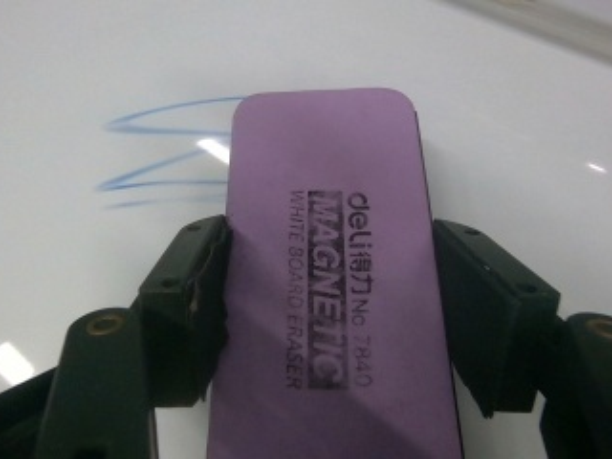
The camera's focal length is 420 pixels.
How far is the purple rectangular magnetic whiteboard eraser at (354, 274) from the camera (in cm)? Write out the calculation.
Actual size ≈ 4.4 cm
Opposite edges: (228, 274), (435, 274)
Size in pixels = 435 − 228 = 207 px
Distance = focal length × actual size / size in pixels = 420 × 4.4 / 207 = 8.9 cm
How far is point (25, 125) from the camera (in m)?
0.157
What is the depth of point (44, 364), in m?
0.121
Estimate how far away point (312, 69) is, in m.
0.157
